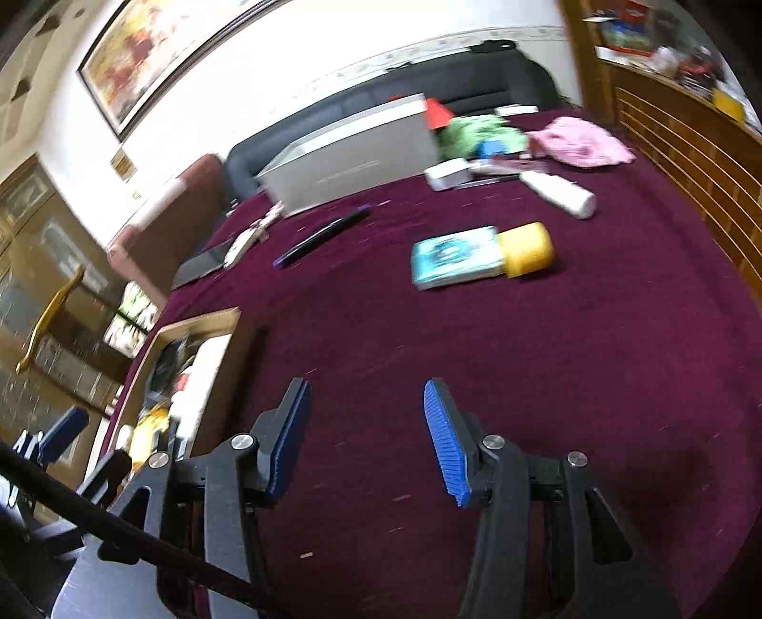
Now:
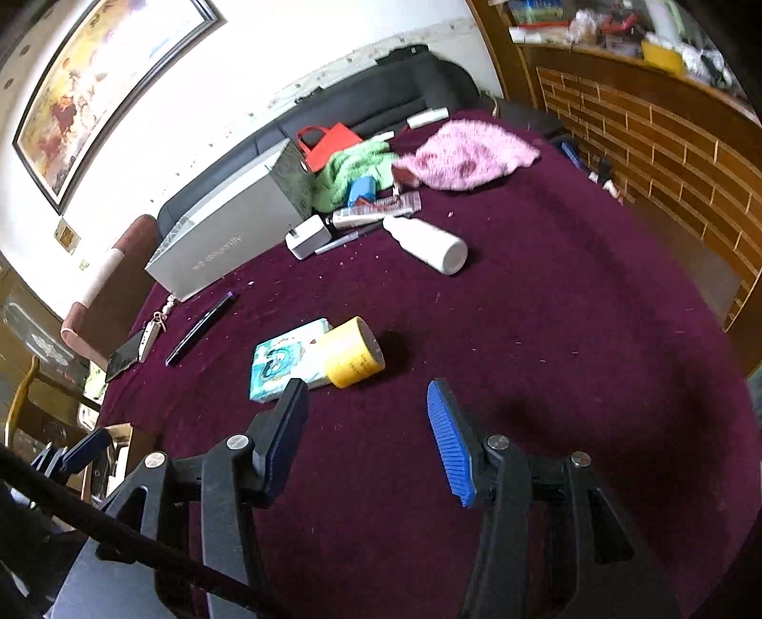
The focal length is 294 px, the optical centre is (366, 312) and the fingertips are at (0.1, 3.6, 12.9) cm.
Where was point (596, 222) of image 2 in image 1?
[683, 220]
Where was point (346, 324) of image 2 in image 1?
[524, 227]
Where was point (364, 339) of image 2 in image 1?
[544, 238]
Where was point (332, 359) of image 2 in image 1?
[512, 249]
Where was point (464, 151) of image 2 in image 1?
[582, 139]
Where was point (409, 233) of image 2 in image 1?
[550, 184]
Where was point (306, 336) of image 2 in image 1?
[475, 237]
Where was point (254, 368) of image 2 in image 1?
[418, 258]
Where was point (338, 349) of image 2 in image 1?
[517, 243]
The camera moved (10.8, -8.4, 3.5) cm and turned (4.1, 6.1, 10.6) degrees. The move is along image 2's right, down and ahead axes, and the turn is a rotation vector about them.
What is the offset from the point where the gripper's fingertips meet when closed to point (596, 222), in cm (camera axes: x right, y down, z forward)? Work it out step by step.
Match in image 1: (683, 220)
Lens distortion: too large to triangulate
Depth ≈ 17.8 cm
Right of the camera ≈ 18.9 cm
Down from the camera ≈ -7.4 cm
From the fingertips = (right, down, depth) − fingertips = (18.9, -7.4, 17.8) − (0.1, 3.6, 12.9) = (18.8, -11.0, 4.9) cm
Would closing now pinch that exact spot? no
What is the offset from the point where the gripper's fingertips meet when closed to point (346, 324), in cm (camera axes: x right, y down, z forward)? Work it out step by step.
Match in image 1: (524, 227)
Lens distortion: too large to triangulate
Depth ≈ 19.0 cm
Right of the camera = (x − centre x) × depth / focal length = (346 − 366) × 19.0 / 294 = -1.3 cm
Down from the camera = (y − centre y) × depth / focal length = (324 − 312) × 19.0 / 294 = 0.8 cm
From the fingertips = (right, down, depth) − fingertips = (-1.3, 0.8, 19.0) − (0.1, 3.6, 12.9) = (-1.4, -2.8, 6.1) cm
Would closing now pinch that exact spot? no
